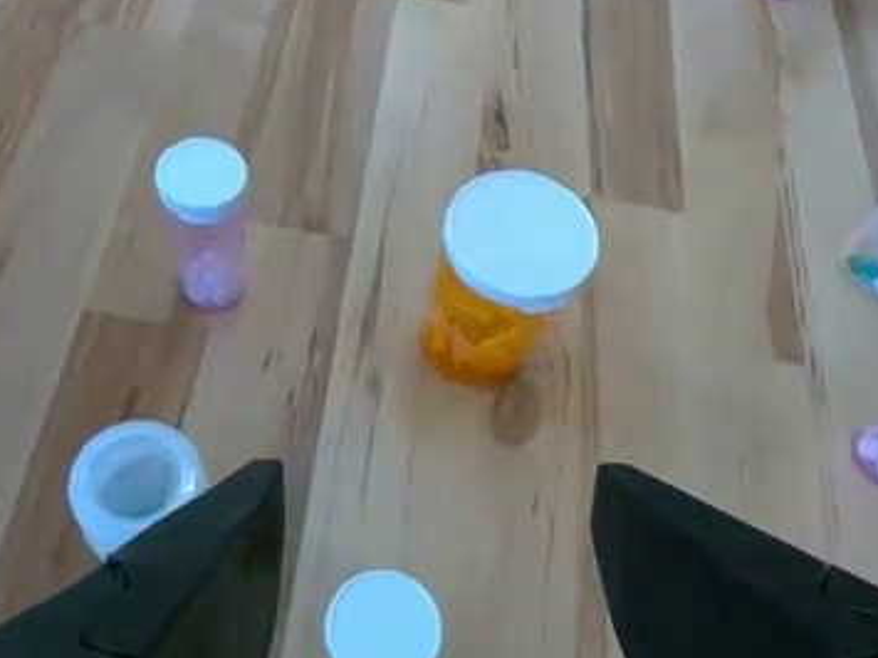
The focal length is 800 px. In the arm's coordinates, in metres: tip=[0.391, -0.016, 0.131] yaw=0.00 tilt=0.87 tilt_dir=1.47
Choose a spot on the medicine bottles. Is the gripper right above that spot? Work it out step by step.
Medicine bottles: at (520, 278)
Where the gripper would land: (387, 624)
Offset right in the picture ≈ 0.037 m
Offset up in the picture ≈ 0.093 m
Picture right, in the arm's axes = (cos(yaw), sin(yaw)) = (cos(0.00), sin(0.00)) = (1.000, 0.000)
Picture up, in the arm's axes = (-sin(yaw), cos(yaw)) = (0.000, 1.000)
Move = offset right * picture right + offset up * picture up = 0.037 * (1.000, 0.000) + 0.093 * (0.000, 1.000) = (0.037, 0.093) m
Target = tip + move = (0.391, -0.016) + (0.037, 0.093) = (0.428, 0.077) m
Length of the move = sqrt(0.037^2 + 0.093^2) = 0.100 m
Lined up (within 0.02 m)? 0.100 >= 0.02, so no
